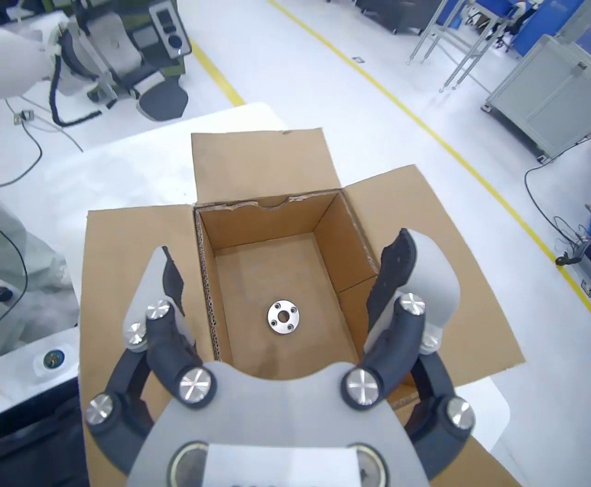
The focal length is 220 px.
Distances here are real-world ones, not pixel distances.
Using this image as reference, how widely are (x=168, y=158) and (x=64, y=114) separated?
1496 millimetres

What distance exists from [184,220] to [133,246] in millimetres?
66

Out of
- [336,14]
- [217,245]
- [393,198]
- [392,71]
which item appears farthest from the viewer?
[336,14]

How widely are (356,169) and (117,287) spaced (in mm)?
1595

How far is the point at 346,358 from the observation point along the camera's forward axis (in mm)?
395

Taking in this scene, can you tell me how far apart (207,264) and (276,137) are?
0.765ft

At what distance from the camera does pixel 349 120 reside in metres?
1.831

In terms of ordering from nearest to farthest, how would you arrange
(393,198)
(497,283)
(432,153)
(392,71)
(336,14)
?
(393,198)
(497,283)
(432,153)
(392,71)
(336,14)

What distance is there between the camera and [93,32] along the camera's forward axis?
0.201 m

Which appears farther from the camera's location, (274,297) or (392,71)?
(392,71)

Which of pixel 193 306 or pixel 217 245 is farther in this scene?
pixel 217 245

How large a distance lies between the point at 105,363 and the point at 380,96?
8.841 ft

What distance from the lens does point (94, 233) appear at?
24.5 cm

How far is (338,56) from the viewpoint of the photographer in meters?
2.341

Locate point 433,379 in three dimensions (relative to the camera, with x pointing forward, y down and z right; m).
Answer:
(0.069, 0.047, 0.049)

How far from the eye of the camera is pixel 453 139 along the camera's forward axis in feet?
6.606

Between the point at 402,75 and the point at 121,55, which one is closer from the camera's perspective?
the point at 121,55

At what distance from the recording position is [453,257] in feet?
0.942

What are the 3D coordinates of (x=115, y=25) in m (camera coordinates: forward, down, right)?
(0.209, -0.227, -0.180)

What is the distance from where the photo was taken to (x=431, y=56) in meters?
2.964

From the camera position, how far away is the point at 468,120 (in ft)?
7.442

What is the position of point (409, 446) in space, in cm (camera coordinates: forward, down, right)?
(4.7, 4.8, 2.9)

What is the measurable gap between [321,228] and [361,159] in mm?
1400
